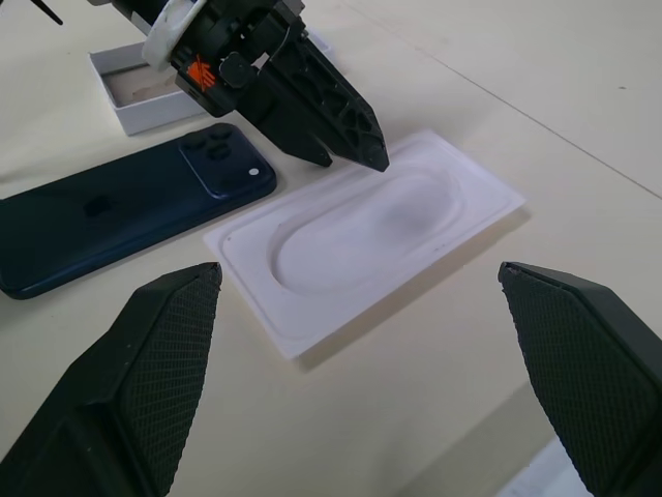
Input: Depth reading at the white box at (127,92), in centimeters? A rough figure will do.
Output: 32 centimetres.
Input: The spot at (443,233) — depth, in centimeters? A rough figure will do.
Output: 22 centimetres.
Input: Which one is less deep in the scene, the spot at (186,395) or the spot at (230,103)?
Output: The spot at (186,395).
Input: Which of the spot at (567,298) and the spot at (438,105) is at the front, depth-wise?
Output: The spot at (567,298).
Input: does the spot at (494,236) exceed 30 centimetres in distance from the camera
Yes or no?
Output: No.
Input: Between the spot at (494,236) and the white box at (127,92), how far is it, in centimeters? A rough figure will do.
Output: 29 centimetres.
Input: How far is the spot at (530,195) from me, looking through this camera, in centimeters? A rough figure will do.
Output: 24 centimetres.
